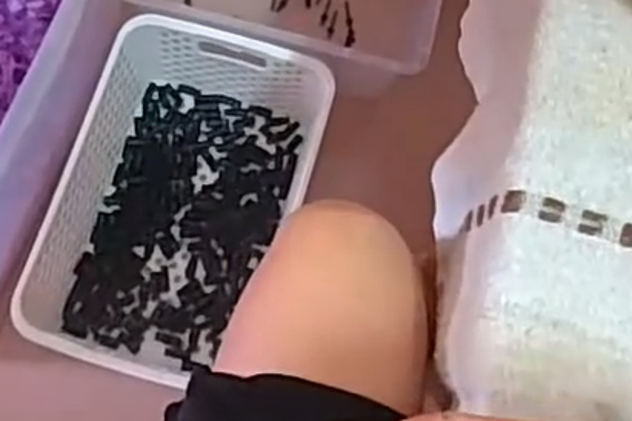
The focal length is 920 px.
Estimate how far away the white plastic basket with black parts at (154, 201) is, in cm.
84.7
